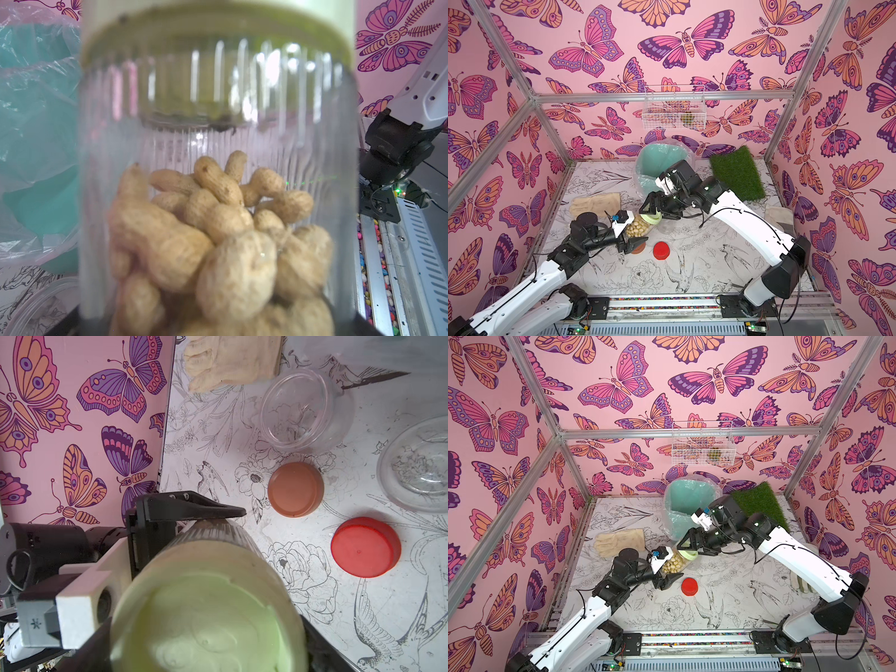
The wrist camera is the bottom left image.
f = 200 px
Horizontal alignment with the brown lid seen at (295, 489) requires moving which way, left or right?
Right
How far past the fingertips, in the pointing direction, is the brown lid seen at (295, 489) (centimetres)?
23.8 cm
